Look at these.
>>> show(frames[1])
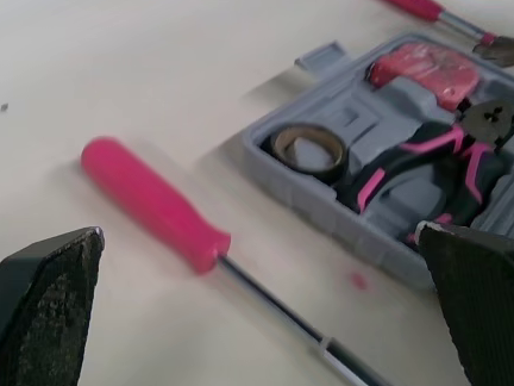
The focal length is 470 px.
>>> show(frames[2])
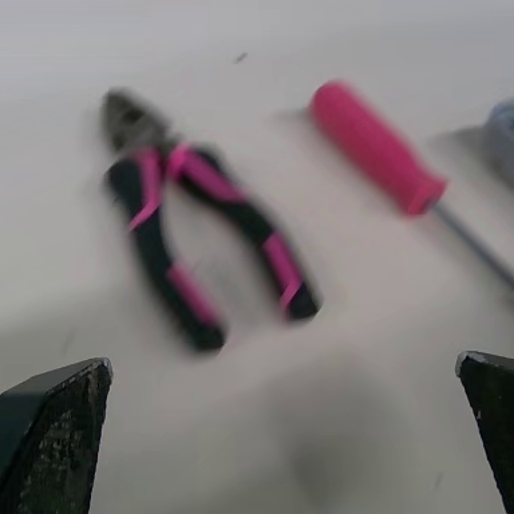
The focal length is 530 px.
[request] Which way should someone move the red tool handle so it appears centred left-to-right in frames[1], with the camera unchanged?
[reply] right
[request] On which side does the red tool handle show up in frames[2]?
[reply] right
